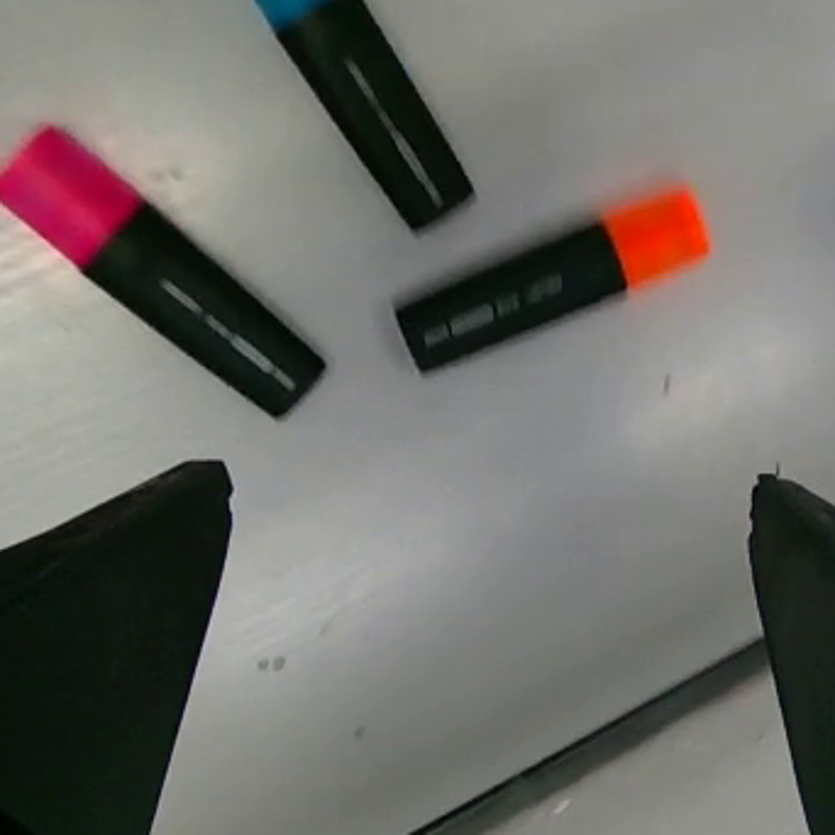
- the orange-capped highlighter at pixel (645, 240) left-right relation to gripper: Right.
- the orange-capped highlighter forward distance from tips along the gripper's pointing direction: 152 mm.
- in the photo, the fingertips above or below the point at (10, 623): Above.
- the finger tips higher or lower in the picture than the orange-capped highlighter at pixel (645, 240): Lower.
